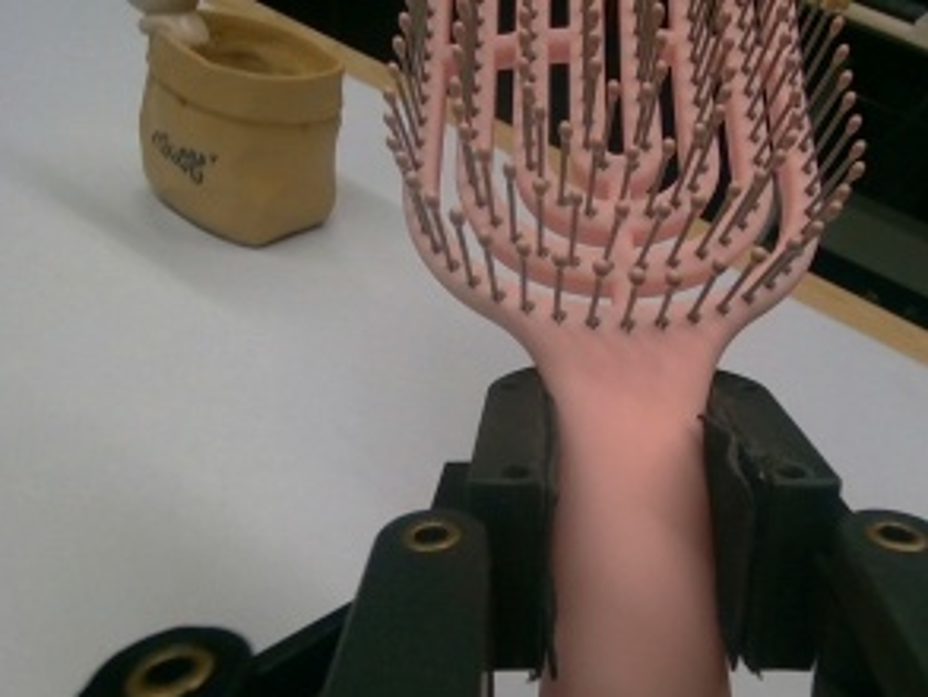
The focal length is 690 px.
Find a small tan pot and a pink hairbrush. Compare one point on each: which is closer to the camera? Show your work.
Small tan pot: at (239, 115), depth ≈ 26.8 cm
Pink hairbrush: at (644, 213), depth ≈ 9.2 cm
Compare the depths: 9.2 < 26.8
Closer: pink hairbrush
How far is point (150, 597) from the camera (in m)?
0.176
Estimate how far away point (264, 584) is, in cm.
18.7
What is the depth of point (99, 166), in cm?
32.5
